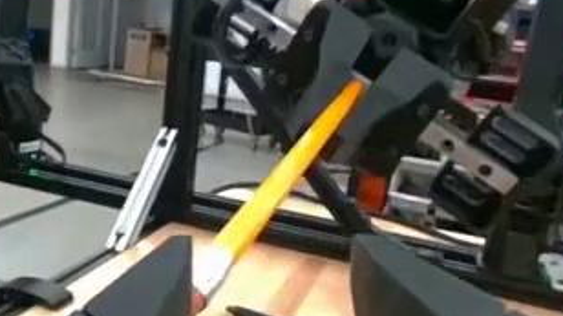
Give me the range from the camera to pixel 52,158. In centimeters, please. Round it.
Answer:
74cm or so.
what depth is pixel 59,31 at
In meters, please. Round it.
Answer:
It's about 5.07m away.
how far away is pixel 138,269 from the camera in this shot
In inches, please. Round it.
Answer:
Approximately 3in.
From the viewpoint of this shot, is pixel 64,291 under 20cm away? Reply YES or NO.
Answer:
NO
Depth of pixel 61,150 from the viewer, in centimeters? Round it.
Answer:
That's 75cm.
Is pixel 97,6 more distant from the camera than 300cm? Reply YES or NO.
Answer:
YES
